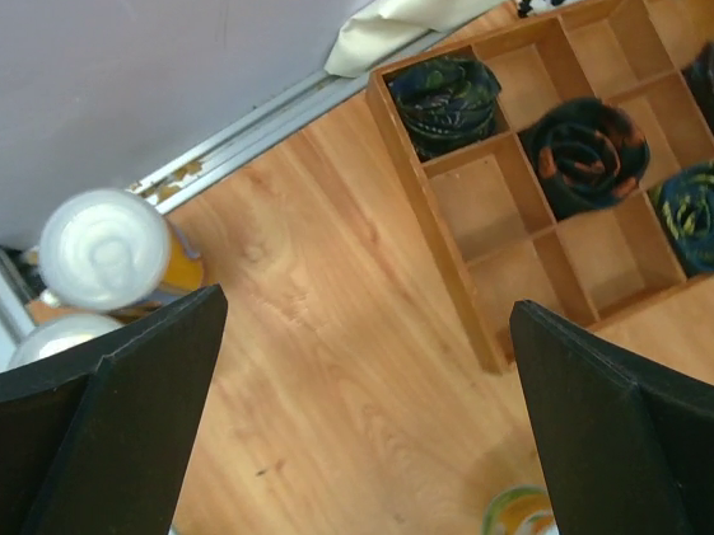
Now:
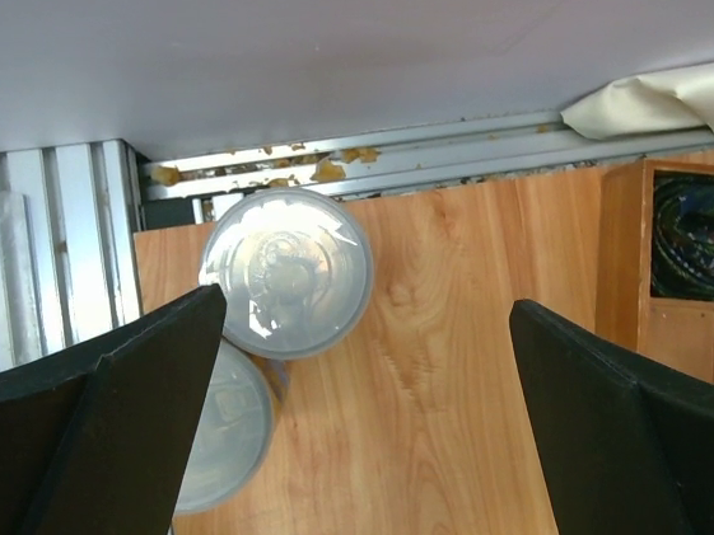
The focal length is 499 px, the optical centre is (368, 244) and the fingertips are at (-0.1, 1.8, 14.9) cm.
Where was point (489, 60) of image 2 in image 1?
[223, 55]
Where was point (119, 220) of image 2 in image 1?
[10, 301]
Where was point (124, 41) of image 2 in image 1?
out of view
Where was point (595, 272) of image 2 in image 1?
[392, 167]
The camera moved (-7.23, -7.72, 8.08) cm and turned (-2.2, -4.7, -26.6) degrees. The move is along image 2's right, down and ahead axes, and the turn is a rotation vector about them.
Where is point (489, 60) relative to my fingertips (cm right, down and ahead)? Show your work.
Match in image 1: (223, 55)
Lens distortion: small
Corrected for the turn = (223, 55) rotated by (2.2, 4.7, 26.6) degrees = (367, 0)
Disparity in x = 367 - 489 = -122 px
Pixels from centre = 367 - 368 = -1 px
Depth = (focal length · move right - pixels from centre · move ahead) / disparity = (499 · (-7.23) - (-1) · 8.08) / (-122) = (-3607.77 - (-8.08)) / (-122) = -3599.69 / (-122) = 29.5 cm
Right of the camera = (x - centre x) · depth / focal length = (489 - 368) · 29.5 / 499 = 7.2 cm
Down from the camera = (y - centre y) · depth / focal length = (60 - 244) · 29.5 / 499 = -10.9 cm
From the fingertips = (right, down, depth) - fingertips = (7.2, -10.9, 29.5) - (-0.1, 1.8, 14.9) = (7.3, -12.7, 14.6) cm
Would closing now pinch that exact spot? no
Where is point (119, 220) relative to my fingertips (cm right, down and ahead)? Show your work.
Match in image 1: (10, 301)
Lens distortion: small
Corrected for the turn = (10, 301) rotated by (2.2, 4.7, 26.6) degrees = (82, 131)
Disparity in y = 131 - 220 = -89 px
Pixels from centre = 131 - 244 = -113 px
Depth = (focal length · move down - pixels from centre · move ahead) / disparity = (499 · (-7.72) - (-113) · 8.08) / (-89) = (-3852.28 - (-913.04)) / (-89) = -2939.24 / (-89) = 33.0 cm
Right of the camera = (x - centre x) · depth / focal length = (119 - 368) · 33.0 / 499 = -16.5 cm
Down from the camera = (y - centre y) · depth / focal length = (220 - 244) · 33.0 / 499 = -1.6 cm
From the fingertips = (right, down, depth) - fingertips = (-16.5, -1.6, 33.0) - (-0.1, 1.8, 14.9) = (-16.4, -3.4, 18.1) cm
Would closing now pinch that exact spot? no
